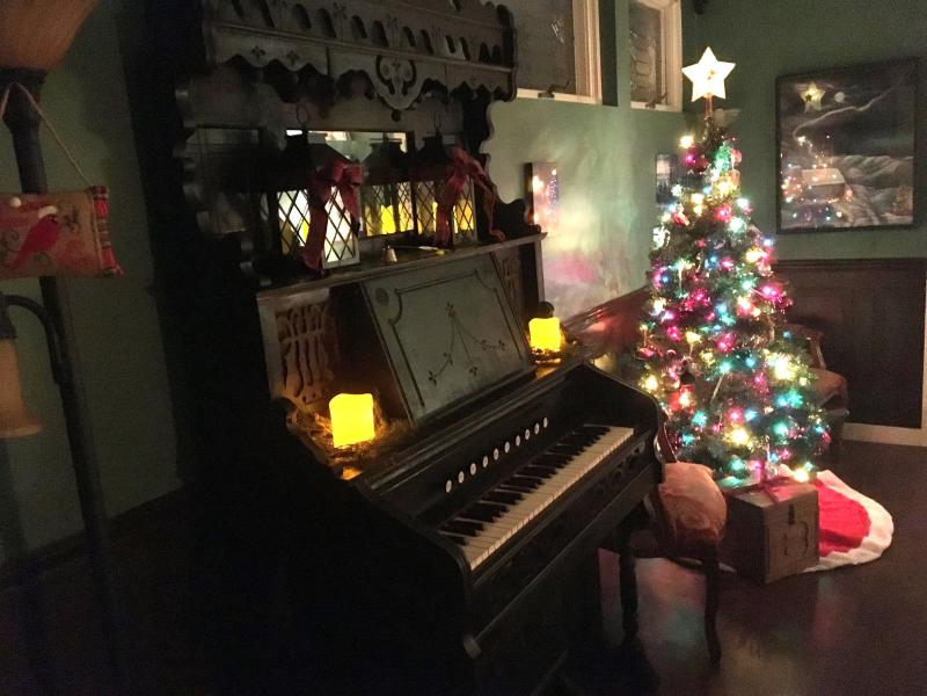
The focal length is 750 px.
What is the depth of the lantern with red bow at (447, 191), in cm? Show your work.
Edges: (440, 137), (441, 246)
Actual span ~ 33.2 cm
Apparent span = sqrt((441 - 440)**2 + (246 - 137)**2) = 109 px
Distance from the camera = focal length * actual span / apparent span = 750 * 33.2 / 109 = 228.4 cm
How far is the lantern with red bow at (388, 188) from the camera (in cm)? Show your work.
Edges: (386, 139), (389, 235)
Actual span ~ 28.4 cm
Apparent span = sqrt((389 - 386)**2 + (235 - 139)**2) = 96 px
Distance from the camera = focal length * actual span / apparent span = 750 * 28.4 / 96 = 221.9 cm
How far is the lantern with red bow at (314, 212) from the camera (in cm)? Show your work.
Edges: (322, 141), (316, 271)
Actual span ~ 30.1 cm
Apparent span = sqrt((322 - 316)**2 + (271 - 141)**2) = 130 px
Distance from the camera = focal length * actual span / apparent span = 750 * 30.1 / 130 = 173.7 cm
